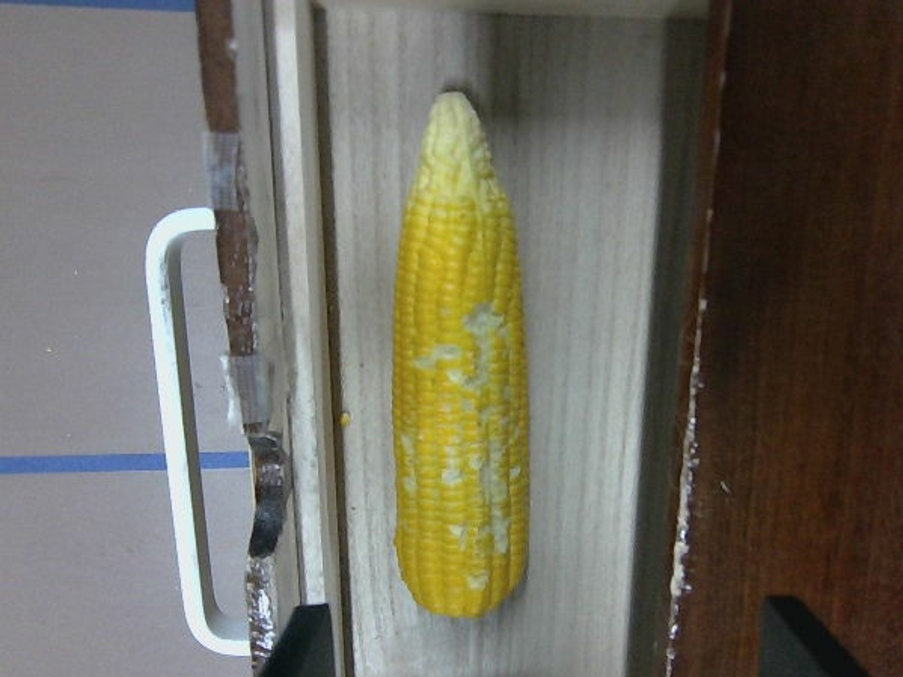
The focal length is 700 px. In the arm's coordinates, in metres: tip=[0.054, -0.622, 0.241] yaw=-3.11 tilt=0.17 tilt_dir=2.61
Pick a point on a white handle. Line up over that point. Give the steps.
White handle: pixel (183, 471)
Going straight down, the gripper lands at: (488, 483)
Error right in the picture: about -0.107 m
Error up in the picture: about 0.003 m
Picture right, in the arm's axes = (cos(yaw), sin(yaw)) = (cos(-3.11), sin(-3.11)) = (-1.000, -0.032)
Picture up, in the arm's axes = (-sin(yaw), cos(yaw)) = (0.032, -1.000)
Move = error right * picture right + error up * picture up = -0.107 * (-1.000, -0.032) + 0.003 * (0.032, -1.000) = (0.107, 0.000) m
Target = tip + move = (0.054, -0.622) + (0.107, 0.000) = (0.161, -0.622) m
Length of the move = sqrt(0.107^2 + 0.000^2) = 0.107 m
Lined up before moving (within 0.02 m)? 0.107 >= 0.02, so no
